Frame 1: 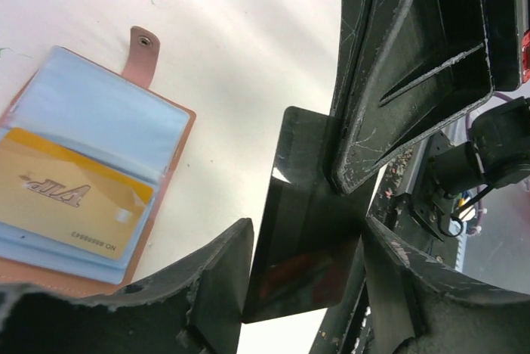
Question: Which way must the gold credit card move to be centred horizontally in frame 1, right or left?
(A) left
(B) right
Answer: (B)

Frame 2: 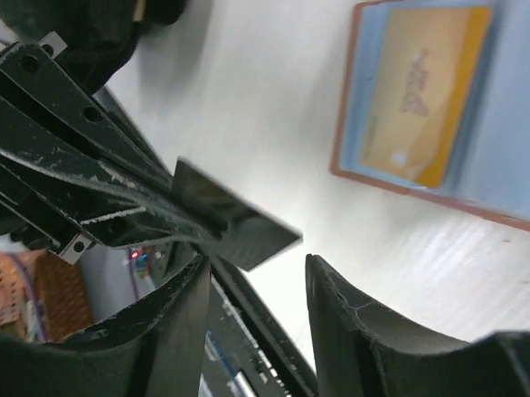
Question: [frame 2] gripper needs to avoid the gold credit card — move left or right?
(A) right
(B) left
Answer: (B)

